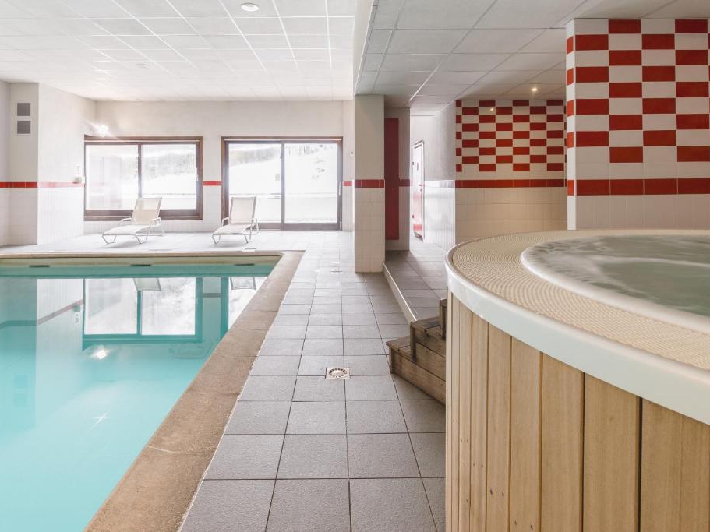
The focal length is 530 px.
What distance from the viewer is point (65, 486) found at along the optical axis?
222cm

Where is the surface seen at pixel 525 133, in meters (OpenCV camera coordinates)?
(2.22, -1.72, 6.84)

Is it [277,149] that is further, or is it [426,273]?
[277,149]

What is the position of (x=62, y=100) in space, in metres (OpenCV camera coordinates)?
(-5.38, -3.05, 9.66)

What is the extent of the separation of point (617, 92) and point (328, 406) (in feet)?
9.59

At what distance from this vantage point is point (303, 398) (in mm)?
2588

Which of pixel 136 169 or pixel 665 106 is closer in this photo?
pixel 665 106

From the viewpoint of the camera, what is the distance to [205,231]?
1113 centimetres

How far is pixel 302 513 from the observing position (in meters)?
1.67

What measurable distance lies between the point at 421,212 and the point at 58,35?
237 inches

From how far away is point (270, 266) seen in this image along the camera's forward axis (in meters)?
7.60

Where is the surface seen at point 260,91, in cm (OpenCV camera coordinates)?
(-176, -325, 979)

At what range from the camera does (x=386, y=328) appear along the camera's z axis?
3.85 m

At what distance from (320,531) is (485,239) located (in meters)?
1.09

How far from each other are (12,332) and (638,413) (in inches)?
200

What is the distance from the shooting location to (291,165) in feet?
37.5

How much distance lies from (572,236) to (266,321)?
8.61 ft

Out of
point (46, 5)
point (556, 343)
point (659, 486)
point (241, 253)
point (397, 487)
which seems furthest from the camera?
point (241, 253)

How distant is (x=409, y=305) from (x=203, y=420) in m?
1.98

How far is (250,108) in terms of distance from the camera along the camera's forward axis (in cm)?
1091

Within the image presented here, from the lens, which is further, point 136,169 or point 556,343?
point 136,169

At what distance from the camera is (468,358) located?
1.00 meters

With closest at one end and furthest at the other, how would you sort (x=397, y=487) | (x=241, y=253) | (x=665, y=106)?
(x=397, y=487) → (x=665, y=106) → (x=241, y=253)
